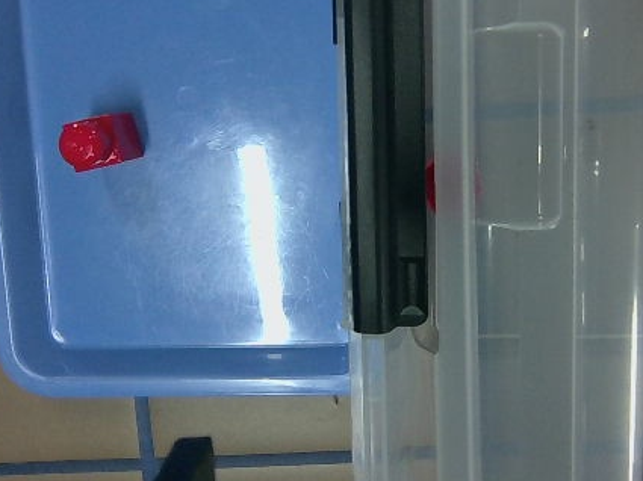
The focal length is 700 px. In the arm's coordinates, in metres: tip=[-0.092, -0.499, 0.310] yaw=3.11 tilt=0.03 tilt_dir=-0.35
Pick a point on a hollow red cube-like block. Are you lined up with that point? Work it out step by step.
Hollow red cube-like block: at (99, 141)
Going straight down, the gripper lands at: (410, 298)
Error right in the image: about -0.182 m
Error up in the image: about 0.066 m
Image right, in the arm's axes = (cos(yaw), sin(yaw)) = (cos(3.11), sin(3.11)) = (-1.000, 0.032)
Image up, in the arm's axes = (-sin(yaw), cos(yaw)) = (-0.032, -1.000)
Move = error right * image right + error up * image up = -0.182 * (-1.000, 0.032) + 0.066 * (-0.032, -1.000) = (0.180, -0.072) m
Target = tip + move = (-0.092, -0.499) + (0.180, -0.072) = (0.088, -0.571) m
Distance to move = sqrt(0.180^2 + (-0.072)^2) = 0.194 m
Lined up (within 0.02 m)? 0.194 >= 0.02, so no
